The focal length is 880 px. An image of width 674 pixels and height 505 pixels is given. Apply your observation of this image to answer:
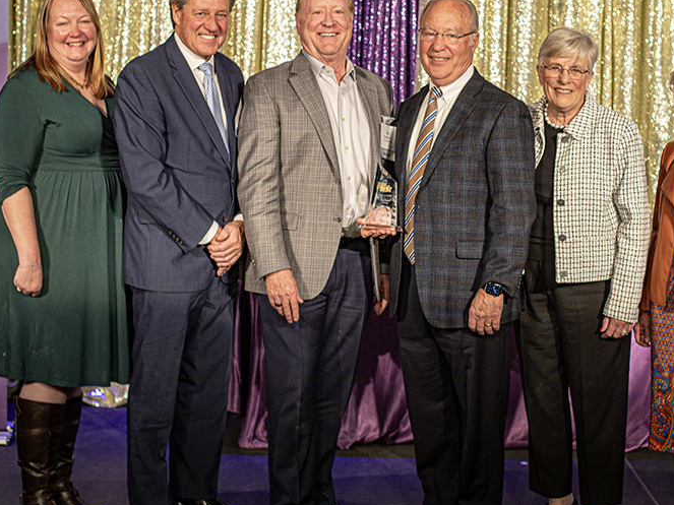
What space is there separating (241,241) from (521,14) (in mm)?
2461

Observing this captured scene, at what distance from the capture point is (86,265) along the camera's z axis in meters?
2.77

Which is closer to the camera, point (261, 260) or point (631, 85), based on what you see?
point (261, 260)

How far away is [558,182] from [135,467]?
1.62 m

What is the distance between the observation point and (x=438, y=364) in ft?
9.39

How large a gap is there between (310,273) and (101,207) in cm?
70

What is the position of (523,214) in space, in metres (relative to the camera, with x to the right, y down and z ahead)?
(0.56, -0.11, 2.67)

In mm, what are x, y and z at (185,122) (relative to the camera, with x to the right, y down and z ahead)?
(-473, -407, 2731)

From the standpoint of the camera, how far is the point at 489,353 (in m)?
2.76

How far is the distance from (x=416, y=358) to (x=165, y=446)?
86 cm

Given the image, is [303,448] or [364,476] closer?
[303,448]

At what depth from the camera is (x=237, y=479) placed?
3557 mm

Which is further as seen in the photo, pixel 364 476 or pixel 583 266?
pixel 364 476

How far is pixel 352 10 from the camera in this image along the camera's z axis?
2794 millimetres

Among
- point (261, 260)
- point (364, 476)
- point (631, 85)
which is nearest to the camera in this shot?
point (261, 260)

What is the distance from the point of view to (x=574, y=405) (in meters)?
2.92

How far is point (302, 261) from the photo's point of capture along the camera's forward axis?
8.99 feet

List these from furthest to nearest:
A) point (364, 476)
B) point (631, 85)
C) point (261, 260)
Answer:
point (631, 85)
point (364, 476)
point (261, 260)

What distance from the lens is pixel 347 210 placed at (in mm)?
2774

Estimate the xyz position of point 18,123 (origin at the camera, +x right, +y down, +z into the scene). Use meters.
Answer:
(-0.98, -0.40, 2.69)

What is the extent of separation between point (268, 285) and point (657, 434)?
1.34m

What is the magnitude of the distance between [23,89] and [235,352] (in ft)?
6.01

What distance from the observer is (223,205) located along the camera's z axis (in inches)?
109
